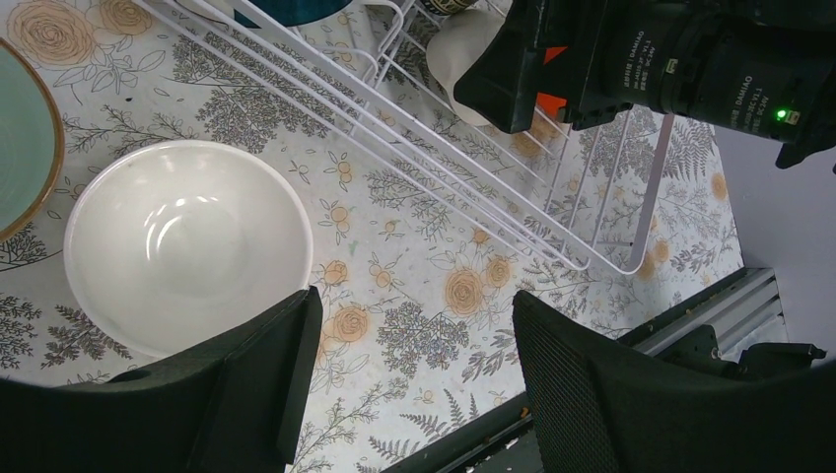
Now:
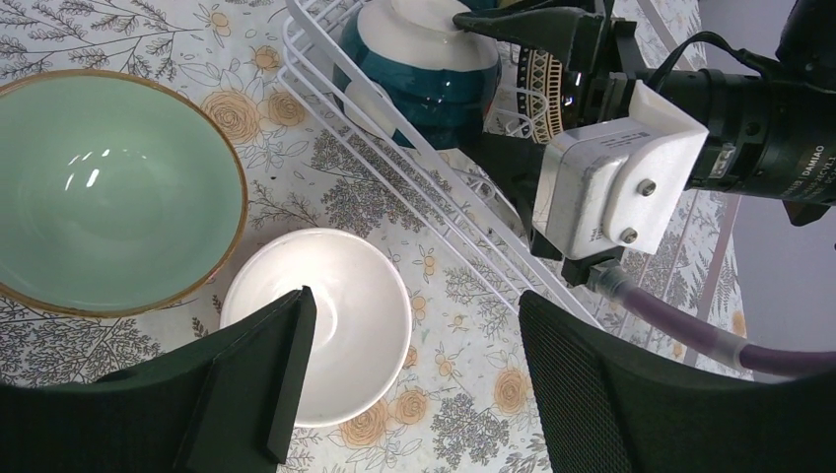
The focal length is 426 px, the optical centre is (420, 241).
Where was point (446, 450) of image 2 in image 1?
[398, 361]
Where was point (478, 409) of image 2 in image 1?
[429, 315]
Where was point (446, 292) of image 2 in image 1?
[370, 198]
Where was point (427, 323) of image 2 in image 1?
[353, 234]
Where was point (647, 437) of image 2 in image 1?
on the gripper
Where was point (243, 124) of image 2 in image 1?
[71, 39]
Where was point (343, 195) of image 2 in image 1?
[223, 108]
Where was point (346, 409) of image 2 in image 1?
hidden
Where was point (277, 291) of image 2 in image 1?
[159, 224]
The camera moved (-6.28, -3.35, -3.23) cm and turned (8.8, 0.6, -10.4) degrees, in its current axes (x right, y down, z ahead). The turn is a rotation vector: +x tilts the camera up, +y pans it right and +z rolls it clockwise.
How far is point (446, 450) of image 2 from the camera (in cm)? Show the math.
Same point in image 1: (398, 361)
Lens distortion: small
Without the rotation = (398, 361) rotated by (-8.8, -0.6, 10.4) degrees = (363, 428)
Disparity in x = 363 − 446 = -83 px
Pixels from centre = 363 − 420 = -57 px
Depth = (focal length × move right − pixels from centre × move ahead) / disparity = (426 × (-6.28) − (-57) × (-3.23)) / (-83) = (-2675.28 − 184.11) / (-83) = -2859.39 / (-83) = 34.5 cm
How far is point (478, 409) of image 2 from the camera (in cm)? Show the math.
Same point in image 1: (429, 315)
Lens distortion: small
Without the rotation = (429, 315) rotated by (-8.8, -0.6, 10.4) degrees = (405, 384)
Disparity in x = 405 − 478 = -73 px
Pixels from centre = 405 − 420 = -15 px
Depth = (focal length × move right − pixels from centre × move ahead) / disparity = (426 × (-6.28) − (-15) × (-3.23)) / (-73) = (-2675.28 − 48.45) / (-73) = -2723.73 / (-73) = 37.3 cm
